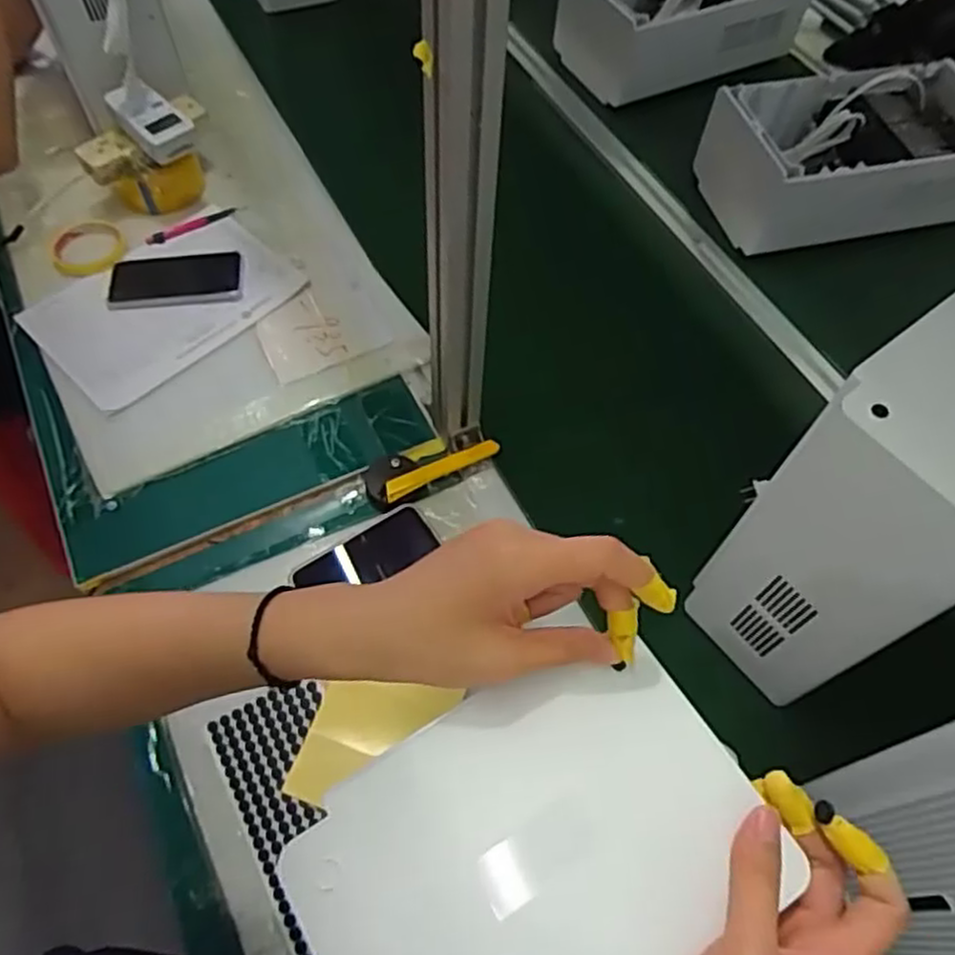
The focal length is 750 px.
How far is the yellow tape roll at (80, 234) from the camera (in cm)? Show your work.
Opposite edges: (51, 249), (127, 249)
Actual size ≈ 9.8 cm
Apparent size = 127 - 51 = 76 px
Depth = focal length * actual size / apparent size = 750 * 9.8 / 76 = 96.7 cm
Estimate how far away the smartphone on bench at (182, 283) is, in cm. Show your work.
Opposite edges: (108, 286), (241, 276)
Actual size ≈ 16.8 cm
Apparent size = sqrt((241 - 108)^2 + (286 - 276)^2) = 133 px
Depth = focal length * actual size / apparent size = 750 * 16.8 / 133 = 94.7 cm
